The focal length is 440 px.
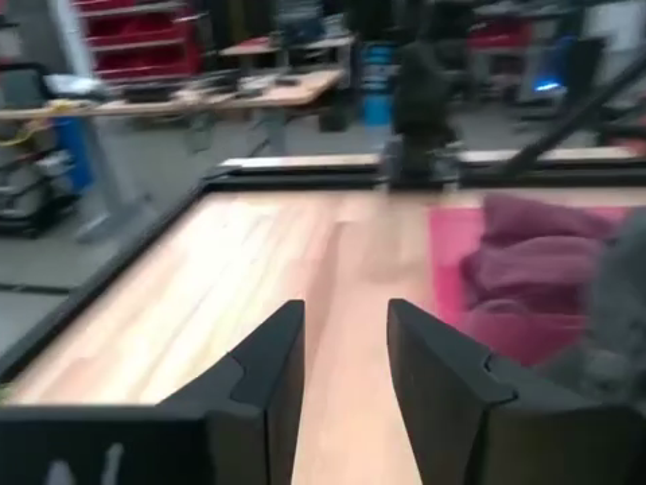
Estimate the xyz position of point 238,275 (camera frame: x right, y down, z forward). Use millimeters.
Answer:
(-106, 42, 547)

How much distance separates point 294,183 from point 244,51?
451.4 centimetres

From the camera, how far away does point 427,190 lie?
71.8 centimetres

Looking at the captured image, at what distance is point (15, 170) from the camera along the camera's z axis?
2.970 metres

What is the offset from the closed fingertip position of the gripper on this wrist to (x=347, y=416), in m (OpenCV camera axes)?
(0.013, 0.118, 0.233)

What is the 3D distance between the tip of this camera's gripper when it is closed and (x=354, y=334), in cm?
32.8

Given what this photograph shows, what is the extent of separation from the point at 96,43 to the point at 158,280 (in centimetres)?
563.6

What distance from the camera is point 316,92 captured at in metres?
2.143

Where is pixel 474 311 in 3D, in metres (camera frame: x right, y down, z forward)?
(0.118, 0.054, 0.344)

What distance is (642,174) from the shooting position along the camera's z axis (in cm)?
67.3

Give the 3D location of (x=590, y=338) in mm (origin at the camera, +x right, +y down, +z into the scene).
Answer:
(137, 50, 226)

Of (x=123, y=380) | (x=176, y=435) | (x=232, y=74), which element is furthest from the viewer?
(x=232, y=74)

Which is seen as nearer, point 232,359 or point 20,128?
point 232,359

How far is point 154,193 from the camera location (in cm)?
311.2

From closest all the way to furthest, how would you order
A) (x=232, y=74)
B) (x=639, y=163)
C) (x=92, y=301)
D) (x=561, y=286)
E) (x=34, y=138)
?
1. (x=561, y=286)
2. (x=92, y=301)
3. (x=639, y=163)
4. (x=232, y=74)
5. (x=34, y=138)

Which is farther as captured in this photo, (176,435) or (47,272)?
(47,272)

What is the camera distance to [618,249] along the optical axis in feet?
0.781

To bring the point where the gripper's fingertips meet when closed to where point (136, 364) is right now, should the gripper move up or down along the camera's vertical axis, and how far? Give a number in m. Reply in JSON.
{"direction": "down", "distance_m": 0.100}

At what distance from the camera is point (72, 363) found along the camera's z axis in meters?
0.429

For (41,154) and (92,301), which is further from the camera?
(41,154)

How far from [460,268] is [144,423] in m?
0.452

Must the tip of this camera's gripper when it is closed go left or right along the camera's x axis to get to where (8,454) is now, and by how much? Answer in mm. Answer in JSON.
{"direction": "left", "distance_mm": 32}

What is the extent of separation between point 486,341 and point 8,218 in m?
3.680

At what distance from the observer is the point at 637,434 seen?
0.116ft

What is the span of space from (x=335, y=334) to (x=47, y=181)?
355.2 cm

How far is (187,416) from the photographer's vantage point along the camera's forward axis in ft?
0.111

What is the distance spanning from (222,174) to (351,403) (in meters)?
0.592
